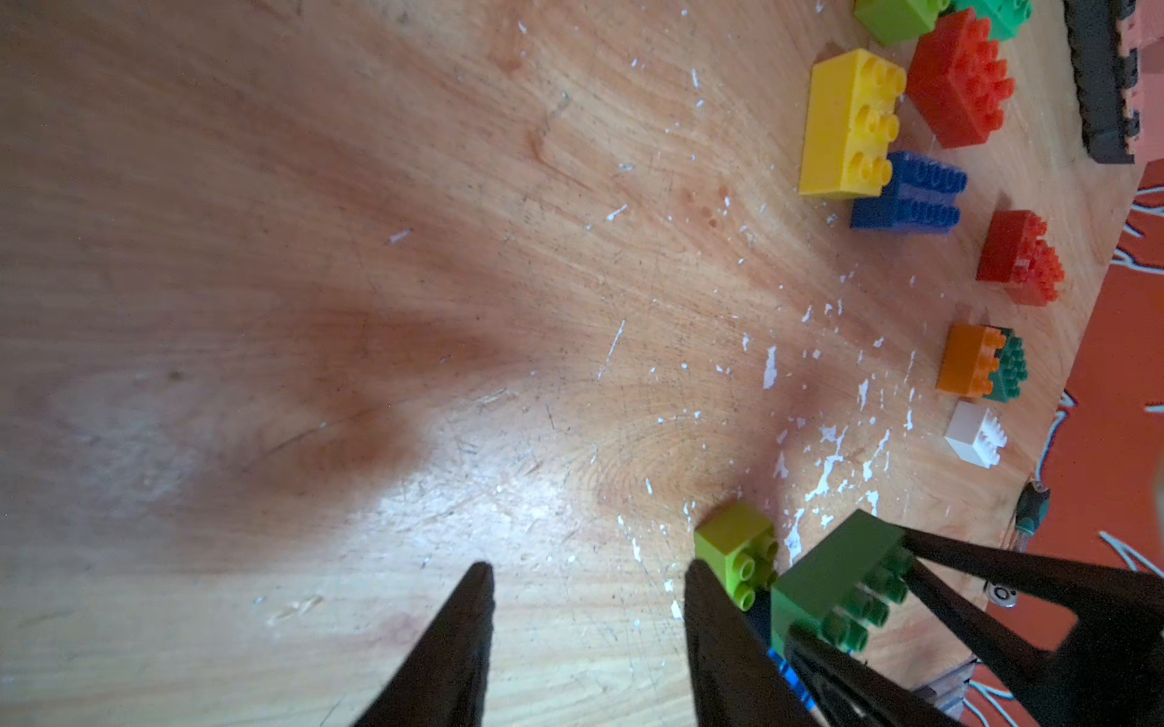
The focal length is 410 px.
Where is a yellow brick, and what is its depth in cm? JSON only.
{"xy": [858, 84], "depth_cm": 15.8}
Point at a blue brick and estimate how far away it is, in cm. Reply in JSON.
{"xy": [915, 203], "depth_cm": 19.2}
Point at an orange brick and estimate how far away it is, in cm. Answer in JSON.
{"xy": [972, 344], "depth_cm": 29.0}
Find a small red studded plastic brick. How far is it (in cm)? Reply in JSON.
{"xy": [959, 84], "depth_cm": 19.9}
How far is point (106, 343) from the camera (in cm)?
8.1
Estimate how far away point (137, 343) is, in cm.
8.3
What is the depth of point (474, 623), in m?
0.08
